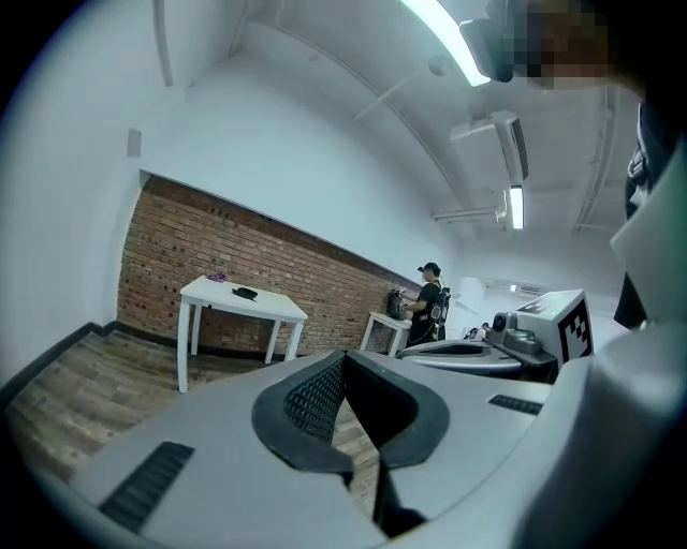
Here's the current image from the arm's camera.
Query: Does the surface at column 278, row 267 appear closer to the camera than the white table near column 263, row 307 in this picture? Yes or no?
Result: no
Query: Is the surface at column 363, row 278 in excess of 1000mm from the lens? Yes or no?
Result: yes
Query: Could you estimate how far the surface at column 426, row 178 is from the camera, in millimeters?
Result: about 2363mm
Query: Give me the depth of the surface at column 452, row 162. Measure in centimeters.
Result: about 193.0cm
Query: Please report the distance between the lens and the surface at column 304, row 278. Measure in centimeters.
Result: about 171.2cm
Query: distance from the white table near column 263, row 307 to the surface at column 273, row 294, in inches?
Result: about 19.5in
